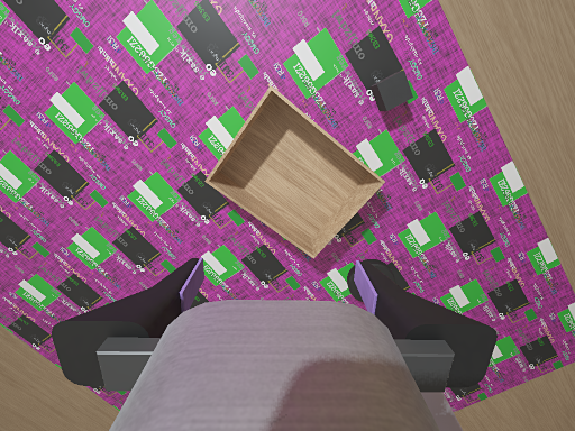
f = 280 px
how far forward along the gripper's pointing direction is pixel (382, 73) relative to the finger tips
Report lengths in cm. 34.9
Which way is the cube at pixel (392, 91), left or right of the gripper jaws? right
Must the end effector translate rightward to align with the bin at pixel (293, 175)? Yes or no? yes
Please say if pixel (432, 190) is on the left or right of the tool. right
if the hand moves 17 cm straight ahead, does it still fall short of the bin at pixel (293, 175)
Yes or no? yes
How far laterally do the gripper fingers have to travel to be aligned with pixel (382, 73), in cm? 15.3 right
